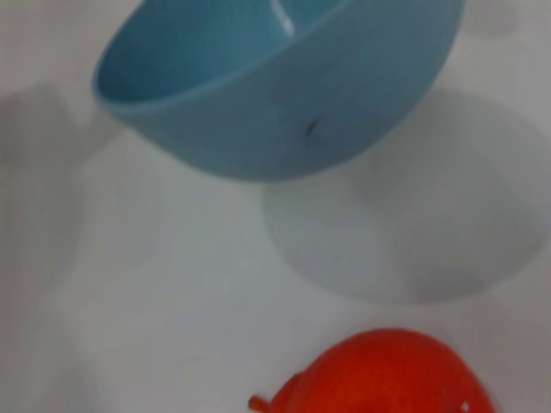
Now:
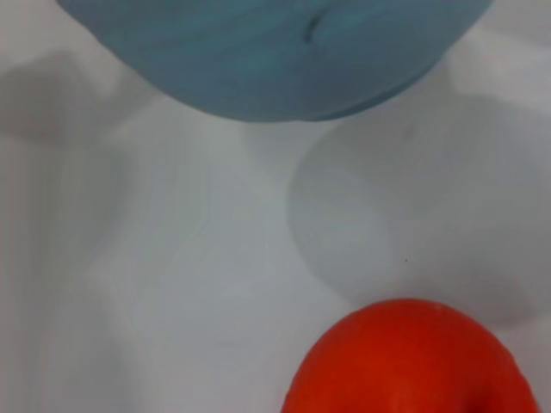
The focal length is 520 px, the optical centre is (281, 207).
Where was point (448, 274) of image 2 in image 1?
[376, 262]
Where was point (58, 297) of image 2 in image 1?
[27, 323]
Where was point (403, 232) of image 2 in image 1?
[336, 229]
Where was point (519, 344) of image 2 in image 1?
[438, 318]
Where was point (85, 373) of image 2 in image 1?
[57, 389]
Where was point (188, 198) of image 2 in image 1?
[141, 218]
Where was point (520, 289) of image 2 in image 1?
[438, 269]
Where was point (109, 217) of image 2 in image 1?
[69, 243]
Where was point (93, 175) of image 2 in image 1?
[51, 205]
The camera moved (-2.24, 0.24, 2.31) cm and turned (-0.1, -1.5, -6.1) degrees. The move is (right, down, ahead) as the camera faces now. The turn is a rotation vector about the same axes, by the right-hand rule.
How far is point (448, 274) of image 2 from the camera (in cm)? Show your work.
In image 1: (376, 262)
Lens distortion: small
Corrected for the turn = (376, 262) rotated by (0.1, 1.5, 6.1) degrees = (384, 272)
Shift in x = 384 − 448 = -64 px
Pixels from centre = 384 − 281 = 103 px
Depth = (focal length × move right − pixels from centre × move ahead) / shift = (520 × (-2.24) − 103 × 2.31) / (-64) = (-1164.8 − 237.93) / (-64) = -1402.73 / (-64) = 21.9 cm
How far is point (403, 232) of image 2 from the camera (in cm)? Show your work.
In image 1: (336, 229)
Lens distortion: small
Corrected for the turn = (336, 229) rotated by (0.1, 1.5, 6.1) degrees = (347, 235)
Shift in x = 347 − 403 = -56 px
Pixels from centre = 347 − 281 = 66 px
Depth = (focal length × move right − pixels from centre × move ahead) / shift = (520 × (-2.24) − 66 × 2.31) / (-56) = (-1164.8 − 152.46) / (-56) = -1317.26 / (-56) = 23.5 cm
